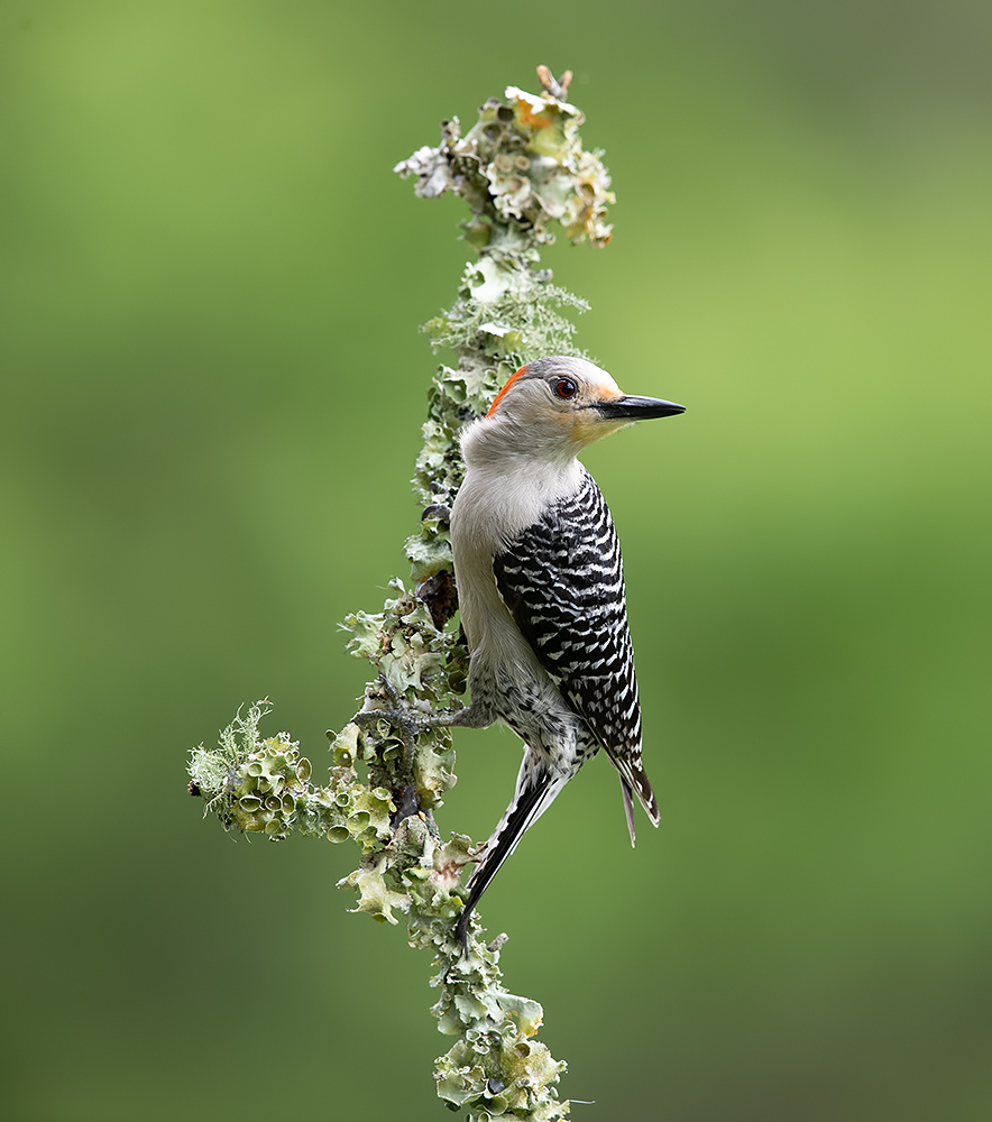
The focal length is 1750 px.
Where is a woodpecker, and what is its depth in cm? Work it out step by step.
Location: (544, 594)
Endpoints: (464, 944), (544, 360)
Size in pixels = sqrt((544 - 464)^2 + (944 - 360)^2) = 589 px
Physical size: about 18.8 cm
Distance = focal length * physical size / size in pixels = 1750 * 18.8 / 589 = 55.9 cm
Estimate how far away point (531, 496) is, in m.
0.554
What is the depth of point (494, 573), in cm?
55.5
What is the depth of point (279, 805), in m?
0.482
